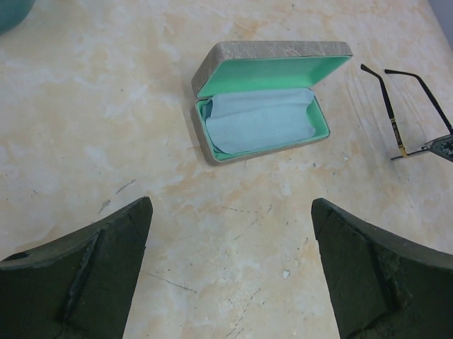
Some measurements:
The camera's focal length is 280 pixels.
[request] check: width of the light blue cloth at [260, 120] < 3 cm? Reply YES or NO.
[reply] NO
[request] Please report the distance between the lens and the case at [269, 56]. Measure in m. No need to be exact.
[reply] about 0.22 m
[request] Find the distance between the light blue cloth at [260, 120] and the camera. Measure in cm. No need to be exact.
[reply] about 30 cm
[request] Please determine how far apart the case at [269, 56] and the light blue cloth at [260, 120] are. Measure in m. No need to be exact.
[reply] about 0.09 m
